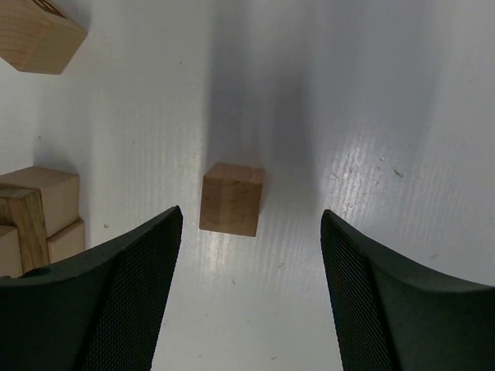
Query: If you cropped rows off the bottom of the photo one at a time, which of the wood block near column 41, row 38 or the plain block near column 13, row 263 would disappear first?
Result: the plain block
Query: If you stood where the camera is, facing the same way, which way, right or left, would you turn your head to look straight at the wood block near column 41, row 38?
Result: left
